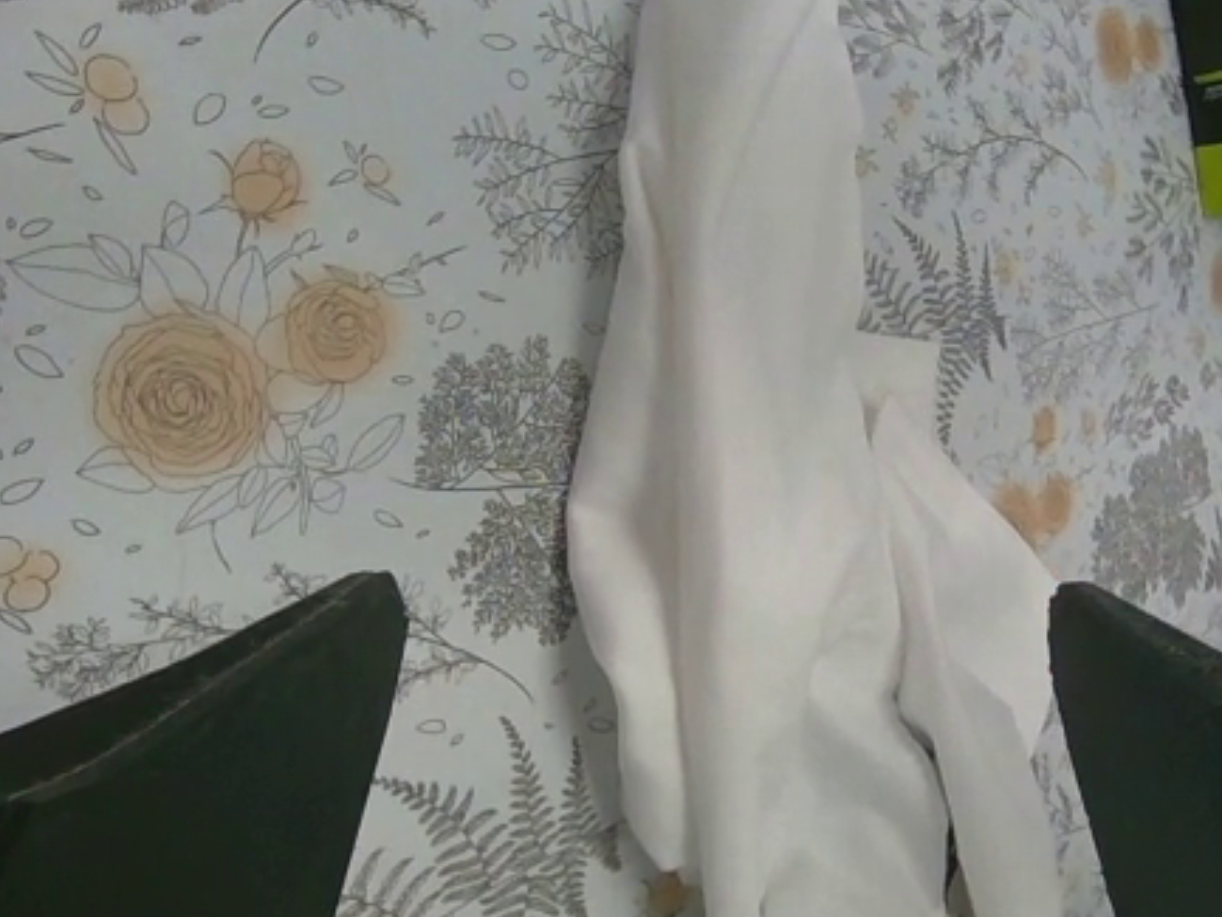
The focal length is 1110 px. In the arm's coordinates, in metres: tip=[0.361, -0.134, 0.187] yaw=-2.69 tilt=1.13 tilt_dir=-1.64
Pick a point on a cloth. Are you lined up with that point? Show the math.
Cloth: pixel (814, 613)
Spot straight below the gripper: (228, 554)
Error right in the picture ≈ 0.165 m
Error up in the picture ≈ -0.022 m
Picture right, in the arm's axes = (cos(yaw), sin(yaw)) = (cos(-2.69), sin(-2.69)) = (-0.900, -0.436)
Picture up, in the arm's axes = (-sin(yaw), cos(yaw)) = (0.436, -0.900)
Move = error right * picture right + error up * picture up = 0.165 * (-0.900, -0.436) + (-0.022) * (0.436, -0.900) = (-0.158, -0.052) m
New position = tip + move = (0.361, -0.134) + (-0.158, -0.052) = (0.203, -0.186) m
Length of the move = sqrt((-0.158)^2 + (-0.052)^2) = 0.166 m
Lined up (within 0.02 m)? 0.166 >= 0.02, so no
